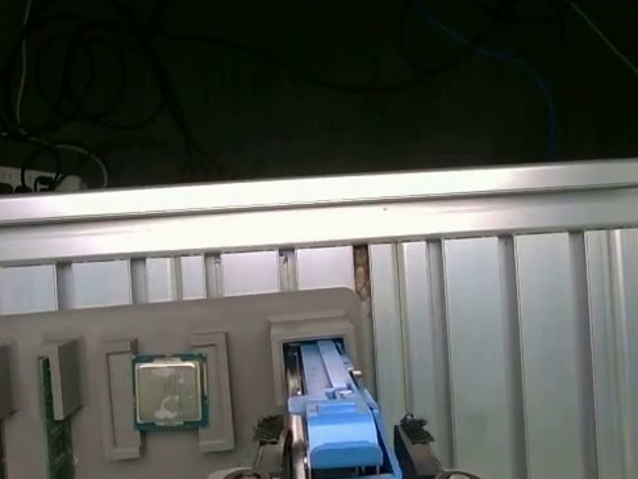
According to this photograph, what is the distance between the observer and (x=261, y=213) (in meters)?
0.278

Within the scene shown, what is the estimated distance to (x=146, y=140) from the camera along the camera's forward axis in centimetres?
108.3

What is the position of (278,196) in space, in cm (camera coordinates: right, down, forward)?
(-2.2, -2.3, 27.8)

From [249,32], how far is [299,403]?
107.2cm

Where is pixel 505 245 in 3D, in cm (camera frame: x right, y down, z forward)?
(10.2, 0.3, 28.6)

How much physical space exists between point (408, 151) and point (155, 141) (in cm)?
53.5

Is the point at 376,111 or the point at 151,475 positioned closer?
the point at 151,475

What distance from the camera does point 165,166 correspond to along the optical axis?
1084 mm

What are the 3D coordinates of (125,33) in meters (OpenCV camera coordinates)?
(-0.408, -0.434, 1.082)

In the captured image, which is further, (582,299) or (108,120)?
(108,120)

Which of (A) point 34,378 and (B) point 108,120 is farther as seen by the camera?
(B) point 108,120

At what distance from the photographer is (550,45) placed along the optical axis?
3.743 feet

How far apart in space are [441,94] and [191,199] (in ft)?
3.139

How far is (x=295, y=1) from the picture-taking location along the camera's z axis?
1.102 m

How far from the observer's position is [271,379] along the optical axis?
0.876ft

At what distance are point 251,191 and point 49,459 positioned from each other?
163mm

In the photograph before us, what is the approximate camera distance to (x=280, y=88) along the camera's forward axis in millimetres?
1100

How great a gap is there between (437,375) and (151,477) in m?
0.159

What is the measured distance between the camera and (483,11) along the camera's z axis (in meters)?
1.131

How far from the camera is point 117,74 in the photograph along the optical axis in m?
1.081

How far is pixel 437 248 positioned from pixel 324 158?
841 mm

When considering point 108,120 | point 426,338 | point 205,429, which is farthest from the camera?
point 108,120

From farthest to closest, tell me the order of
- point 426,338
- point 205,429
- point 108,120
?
point 108,120
point 426,338
point 205,429
